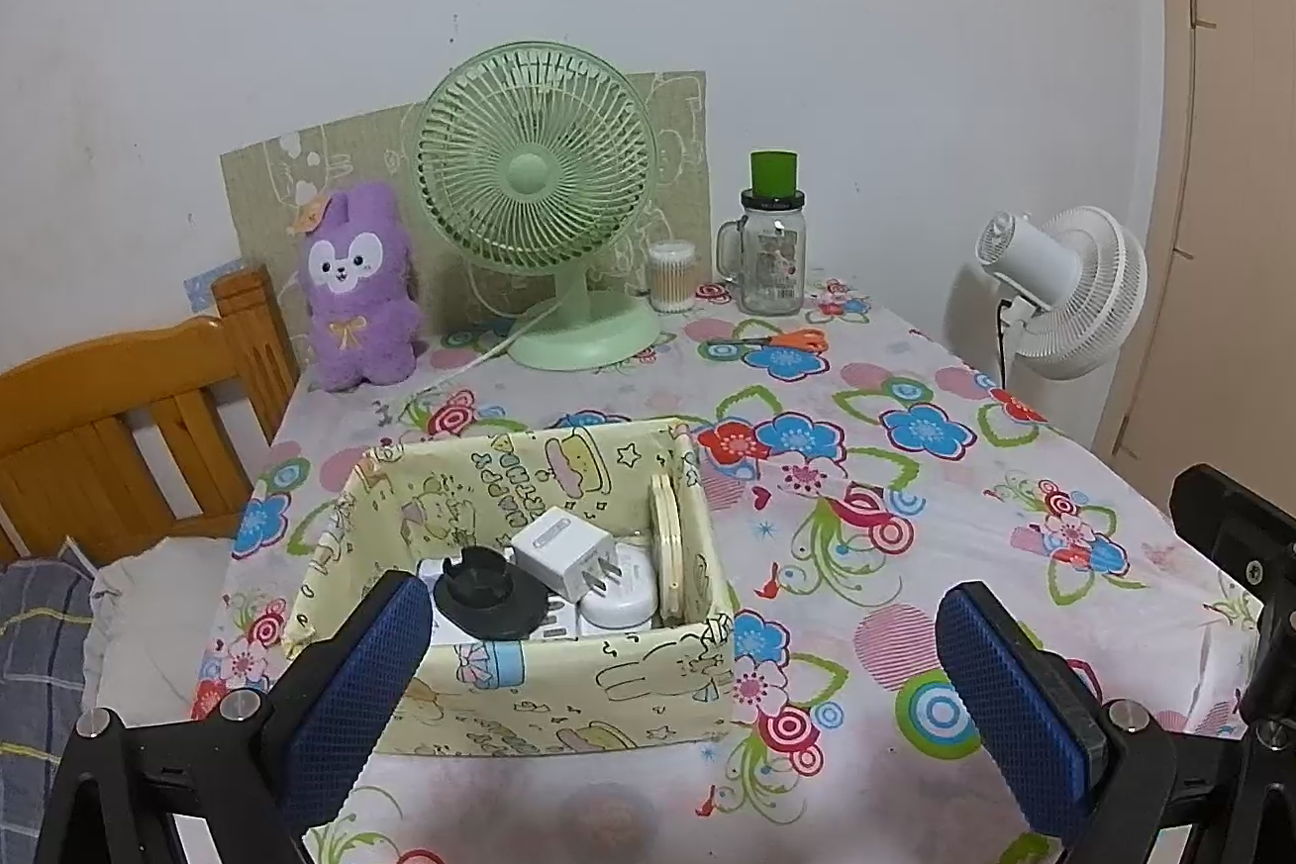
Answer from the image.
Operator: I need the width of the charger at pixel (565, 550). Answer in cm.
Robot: 5.5 centimeters
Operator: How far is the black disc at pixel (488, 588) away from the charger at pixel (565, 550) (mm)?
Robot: 47 millimeters
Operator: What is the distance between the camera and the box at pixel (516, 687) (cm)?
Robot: 21.8 centimeters
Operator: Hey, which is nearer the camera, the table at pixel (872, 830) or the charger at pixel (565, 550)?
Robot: the table
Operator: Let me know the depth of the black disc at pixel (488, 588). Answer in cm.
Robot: 30.4 centimeters
